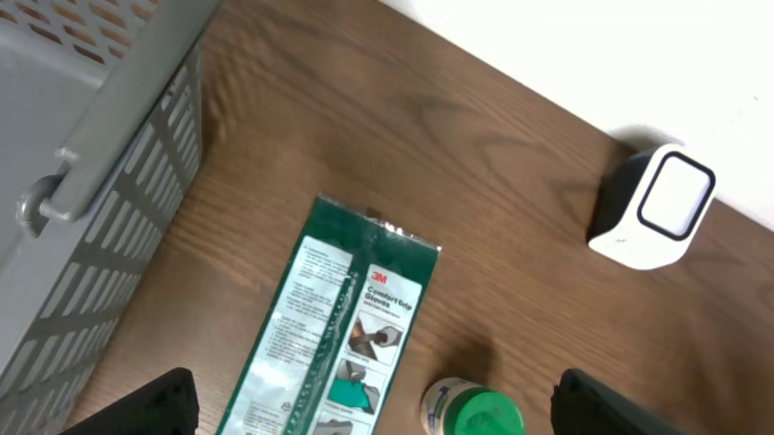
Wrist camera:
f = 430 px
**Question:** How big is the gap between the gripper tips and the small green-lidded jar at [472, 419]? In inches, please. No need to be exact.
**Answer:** 12in

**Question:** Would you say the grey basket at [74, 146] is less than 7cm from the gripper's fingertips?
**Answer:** No

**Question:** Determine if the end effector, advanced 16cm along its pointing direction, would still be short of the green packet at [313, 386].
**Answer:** Yes

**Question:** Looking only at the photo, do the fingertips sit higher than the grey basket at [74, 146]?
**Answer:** No

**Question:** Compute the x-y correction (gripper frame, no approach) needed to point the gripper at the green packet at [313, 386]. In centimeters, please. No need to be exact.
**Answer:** 6cm left; 22cm down

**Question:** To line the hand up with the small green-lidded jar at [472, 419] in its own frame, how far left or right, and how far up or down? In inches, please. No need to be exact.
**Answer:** 3in right; 9in down

